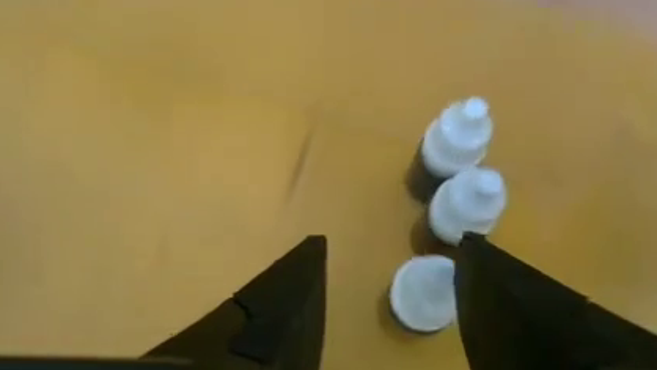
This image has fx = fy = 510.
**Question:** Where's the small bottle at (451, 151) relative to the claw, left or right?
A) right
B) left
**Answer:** A)

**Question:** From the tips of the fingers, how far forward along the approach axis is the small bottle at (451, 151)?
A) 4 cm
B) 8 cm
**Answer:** A)

